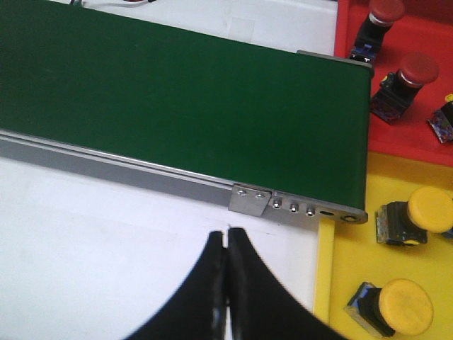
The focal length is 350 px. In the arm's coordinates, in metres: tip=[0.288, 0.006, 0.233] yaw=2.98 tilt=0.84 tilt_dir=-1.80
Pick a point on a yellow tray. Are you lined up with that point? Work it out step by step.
Yellow tray: pixel (357, 260)
Going straight down, the gripper lands at: (215, 311)
Error right in the picture: about 0.136 m
Error up in the picture: about 0.043 m
Picture right, in the arm's axes = (cos(yaw), sin(yaw)) = (cos(2.98), sin(2.98)) = (-0.987, 0.161)
Picture up, in the arm's axes = (-sin(yaw), cos(yaw)) = (-0.161, -0.987)
Move = error right * picture right + error up * picture up = 0.136 * (-0.987, 0.161) + 0.043 * (-0.161, -0.987) = (-0.141, -0.021) m
Target = tip + move = (0.288, 0.006) + (-0.141, -0.021) = (0.147, -0.015) m
Length of the move = sqrt((-0.141)^2 + (-0.021)^2) = 0.143 m
Lined up (within 0.02 m)? 0.143 >= 0.02, so no
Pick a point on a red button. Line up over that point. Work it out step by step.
Red button: pixel (387, 10)
Going straight down, the gripper lands at: (215, 311)
Error right in the picture: about 0.181 m
Error up in the picture: about 0.285 m
Picture right, in the arm's axes = (cos(yaw), sin(yaw)) = (cos(2.98), sin(2.98)) = (-0.987, 0.161)
Picture up, in the arm's axes = (-sin(yaw), cos(yaw)) = (-0.161, -0.987)
Move = error right * picture right + error up * picture up = 0.181 * (-0.987, 0.161) + 0.285 * (-0.161, -0.987) = (-0.225, -0.252) m
Target = tip + move = (0.288, 0.006) + (-0.225, -0.252) = (0.063, -0.246) m
Length of the move = sqrt((-0.225)^2 + (-0.252)^2) = 0.338 m
Lined up already (within 0.02 m)? 0.338 >= 0.02, so no
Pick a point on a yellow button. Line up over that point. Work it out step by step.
Yellow button: pixel (405, 304)
Going straight down, the gripper lands at: (215, 311)
Error right in the picture: about 0.132 m
Error up in the picture: about -0.002 m
Picture right, in the arm's axes = (cos(yaw), sin(yaw)) = (cos(2.98), sin(2.98)) = (-0.987, 0.161)
Picture up, in the arm's axes = (-sin(yaw), cos(yaw)) = (-0.161, -0.987)
Move = error right * picture right + error up * picture up = 0.132 * (-0.987, 0.161) + (-0.002) * (-0.161, -0.987) = (-0.130, 0.023) m
Target = tip + move = (0.288, 0.006) + (-0.130, 0.023) = (0.158, 0.029) m
Length of the move = sqrt((-0.130)^2 + 0.023^2) = 0.132 m
Lined up already (within 0.02 m)? 0.132 >= 0.02, so no
